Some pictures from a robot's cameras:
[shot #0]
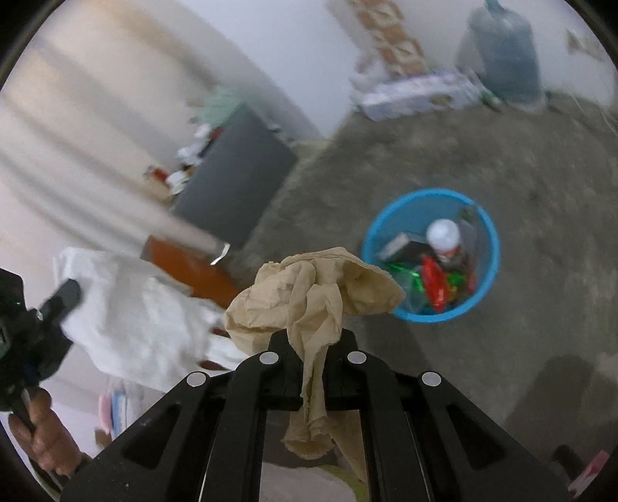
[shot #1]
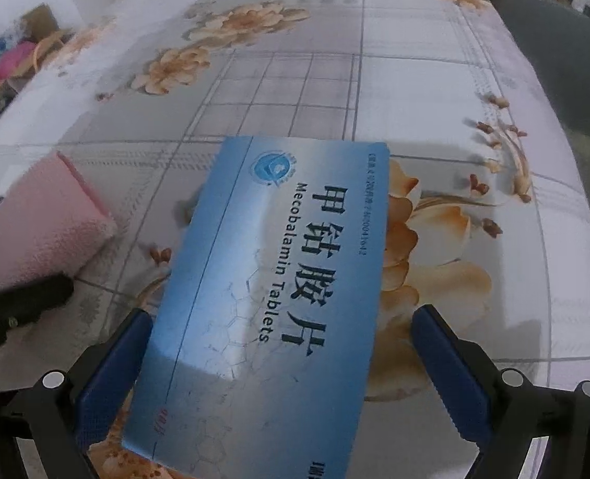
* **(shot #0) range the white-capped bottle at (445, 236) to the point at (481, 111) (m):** 0.73
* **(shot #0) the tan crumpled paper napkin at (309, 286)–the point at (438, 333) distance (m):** 0.50
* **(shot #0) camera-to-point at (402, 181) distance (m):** 0.71
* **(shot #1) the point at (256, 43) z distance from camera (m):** 0.25
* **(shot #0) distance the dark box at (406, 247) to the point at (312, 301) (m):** 0.35
